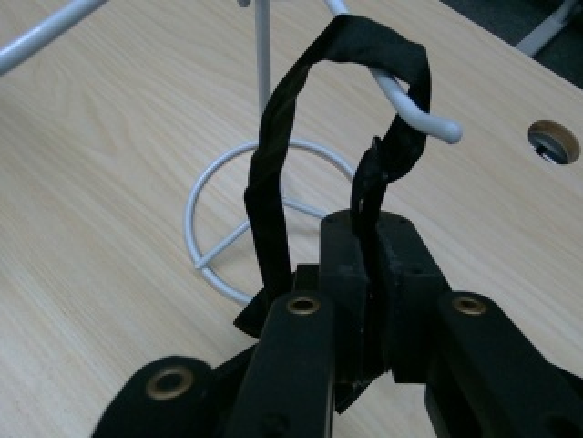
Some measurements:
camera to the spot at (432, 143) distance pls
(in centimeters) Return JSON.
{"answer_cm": 32.9}
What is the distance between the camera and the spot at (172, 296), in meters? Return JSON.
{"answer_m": 0.267}
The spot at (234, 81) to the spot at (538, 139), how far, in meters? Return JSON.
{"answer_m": 0.285}
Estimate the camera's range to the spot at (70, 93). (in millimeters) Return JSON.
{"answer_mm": 340}
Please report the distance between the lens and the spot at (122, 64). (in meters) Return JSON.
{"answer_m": 0.356}
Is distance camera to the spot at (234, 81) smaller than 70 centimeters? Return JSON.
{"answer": true}
